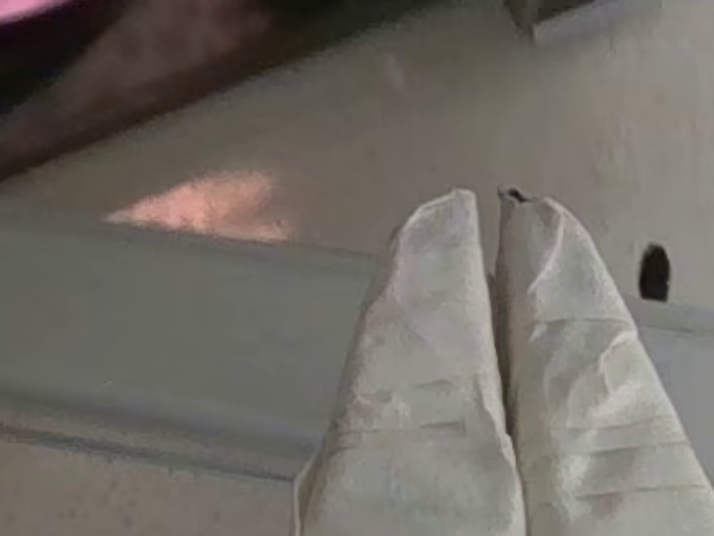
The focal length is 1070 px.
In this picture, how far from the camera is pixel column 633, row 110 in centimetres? 46.5 cm, roughly.
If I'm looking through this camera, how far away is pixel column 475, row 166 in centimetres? Looks like 46.1 cm.
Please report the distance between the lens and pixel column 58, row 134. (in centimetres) Approximately 45.0 cm.
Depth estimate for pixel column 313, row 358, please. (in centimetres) That's 14.8 cm.
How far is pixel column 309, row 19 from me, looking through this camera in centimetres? I'd estimate 44.8 cm.
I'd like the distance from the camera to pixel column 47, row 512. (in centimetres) It's 44.0 cm away.
